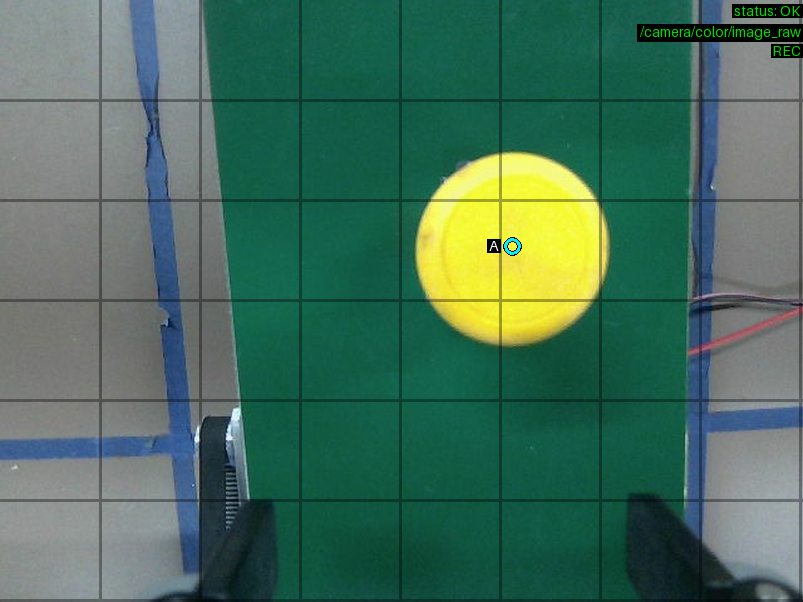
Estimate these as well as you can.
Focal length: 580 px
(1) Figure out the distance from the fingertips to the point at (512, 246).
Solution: Approximately 7.4 cm
